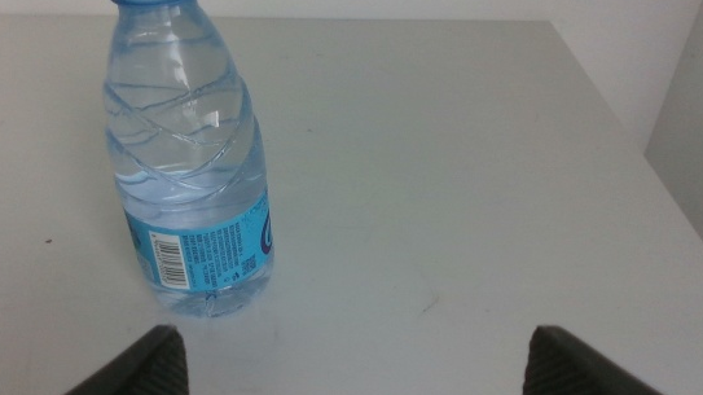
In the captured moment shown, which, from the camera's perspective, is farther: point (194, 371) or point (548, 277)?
point (548, 277)

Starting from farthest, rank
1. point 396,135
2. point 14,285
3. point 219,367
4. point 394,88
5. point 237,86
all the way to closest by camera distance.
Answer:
point 394,88 > point 396,135 > point 14,285 > point 219,367 > point 237,86

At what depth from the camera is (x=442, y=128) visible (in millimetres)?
436

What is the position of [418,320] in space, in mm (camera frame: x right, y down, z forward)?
(33, 60, 284)

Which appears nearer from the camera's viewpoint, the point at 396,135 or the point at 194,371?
the point at 194,371

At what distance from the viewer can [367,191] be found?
371 mm

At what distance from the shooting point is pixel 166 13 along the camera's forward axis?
0.20 meters

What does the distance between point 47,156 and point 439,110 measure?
28.5cm

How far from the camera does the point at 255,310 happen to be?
0.939 ft

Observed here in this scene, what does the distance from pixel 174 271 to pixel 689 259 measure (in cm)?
27.1

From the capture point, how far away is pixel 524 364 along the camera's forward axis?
0.873 feet

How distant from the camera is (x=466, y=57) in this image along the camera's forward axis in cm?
54.1

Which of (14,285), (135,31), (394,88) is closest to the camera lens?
(135,31)

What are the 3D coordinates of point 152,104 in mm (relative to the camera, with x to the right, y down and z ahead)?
(-74, -35, 215)

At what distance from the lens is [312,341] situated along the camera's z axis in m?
0.27

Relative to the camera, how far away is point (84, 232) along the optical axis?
1.075ft

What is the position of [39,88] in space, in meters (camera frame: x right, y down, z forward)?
(-0.253, -0.088, 0.466)

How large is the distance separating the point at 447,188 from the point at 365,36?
0.839 ft

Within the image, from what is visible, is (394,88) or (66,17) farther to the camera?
(66,17)

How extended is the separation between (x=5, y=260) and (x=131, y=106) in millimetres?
154

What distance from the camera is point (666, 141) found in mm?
686

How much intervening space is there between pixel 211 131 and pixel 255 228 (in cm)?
5.5

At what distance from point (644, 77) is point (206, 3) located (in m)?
0.48
